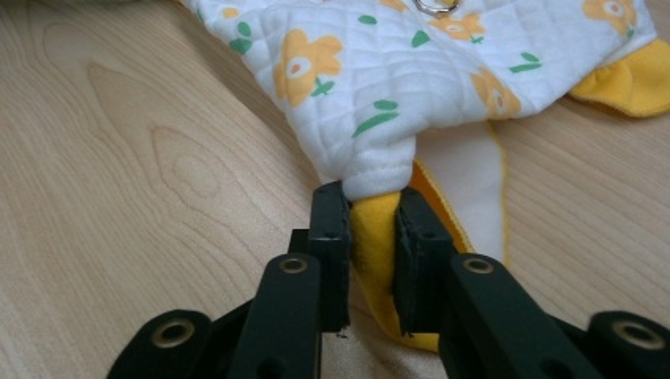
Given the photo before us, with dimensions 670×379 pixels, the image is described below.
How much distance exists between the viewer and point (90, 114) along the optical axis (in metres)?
0.148

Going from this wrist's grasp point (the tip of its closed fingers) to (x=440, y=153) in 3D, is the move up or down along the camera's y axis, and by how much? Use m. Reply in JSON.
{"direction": "up", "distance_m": 0.021}

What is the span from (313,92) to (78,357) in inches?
4.11

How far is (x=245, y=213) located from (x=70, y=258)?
0.060 meters

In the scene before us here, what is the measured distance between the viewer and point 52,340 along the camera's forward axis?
0.103 meters

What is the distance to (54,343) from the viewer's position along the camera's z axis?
103 mm

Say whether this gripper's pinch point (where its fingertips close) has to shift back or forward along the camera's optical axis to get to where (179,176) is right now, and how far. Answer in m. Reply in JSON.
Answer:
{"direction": "forward", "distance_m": 0.022}

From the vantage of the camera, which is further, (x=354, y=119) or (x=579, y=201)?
(x=579, y=201)

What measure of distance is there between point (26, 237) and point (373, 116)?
0.127m

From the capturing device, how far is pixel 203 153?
0.140m

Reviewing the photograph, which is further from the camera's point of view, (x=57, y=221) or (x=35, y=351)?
(x=57, y=221)

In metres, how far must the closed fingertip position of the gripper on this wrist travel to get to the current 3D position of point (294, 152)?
0.044

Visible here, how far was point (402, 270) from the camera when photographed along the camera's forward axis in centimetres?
7.9

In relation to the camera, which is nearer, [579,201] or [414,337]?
[414,337]

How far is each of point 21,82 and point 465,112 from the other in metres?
0.192

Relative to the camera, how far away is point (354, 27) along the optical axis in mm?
107

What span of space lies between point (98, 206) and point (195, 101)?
5.9cm

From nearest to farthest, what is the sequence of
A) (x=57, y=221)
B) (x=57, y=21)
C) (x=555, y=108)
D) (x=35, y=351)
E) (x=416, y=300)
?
(x=416, y=300)
(x=35, y=351)
(x=57, y=221)
(x=555, y=108)
(x=57, y=21)

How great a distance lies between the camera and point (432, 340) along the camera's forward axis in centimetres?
9.3

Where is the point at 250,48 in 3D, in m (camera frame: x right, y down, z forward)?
(-0.029, -0.049, 0.119)

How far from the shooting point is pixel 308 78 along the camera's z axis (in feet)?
0.315

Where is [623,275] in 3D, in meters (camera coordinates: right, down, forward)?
(0.101, 0.030, 0.119)

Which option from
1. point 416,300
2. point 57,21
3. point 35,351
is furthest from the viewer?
point 57,21

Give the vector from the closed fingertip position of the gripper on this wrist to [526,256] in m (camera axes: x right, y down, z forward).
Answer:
(0.060, 0.018, 0.010)

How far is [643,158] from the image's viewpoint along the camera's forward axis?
0.478 feet

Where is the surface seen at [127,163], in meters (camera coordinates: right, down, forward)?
(-0.083, -0.010, 0.136)

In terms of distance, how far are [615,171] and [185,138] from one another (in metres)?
0.180
